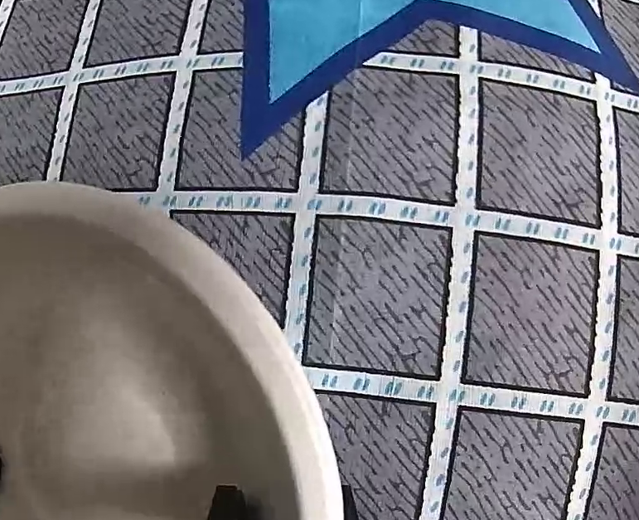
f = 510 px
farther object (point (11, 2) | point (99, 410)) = point (11, 2)
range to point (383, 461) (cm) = 12.8
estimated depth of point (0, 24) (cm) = 17.5
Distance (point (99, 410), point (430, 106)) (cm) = 12.8
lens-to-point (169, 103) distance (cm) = 15.5
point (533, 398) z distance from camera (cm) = 12.5
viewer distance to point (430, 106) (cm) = 14.3
